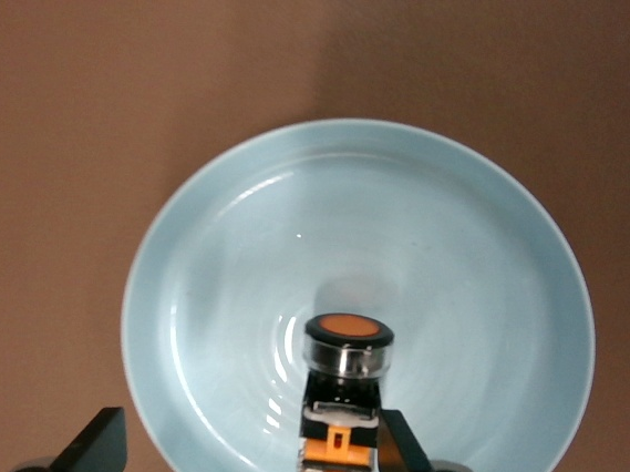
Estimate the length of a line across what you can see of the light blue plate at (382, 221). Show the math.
Actual span ≈ 18.2 cm
Opposite edges: (125, 369), (582, 275)
Span in the image = sqrt((582 - 125)^2 + (369 - 275)^2) = 467 px
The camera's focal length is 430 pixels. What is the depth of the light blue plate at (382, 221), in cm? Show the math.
Depth = focal length * actual span / span in the image = 430 * 18.2 / 467 = 16.8 cm
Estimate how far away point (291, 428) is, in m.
0.197
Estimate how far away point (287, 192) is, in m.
0.175
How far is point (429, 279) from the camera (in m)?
0.175
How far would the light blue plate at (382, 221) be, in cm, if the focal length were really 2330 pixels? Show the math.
Depth = focal length * actual span / span in the image = 2330 * 18.2 / 467 = 90.8 cm
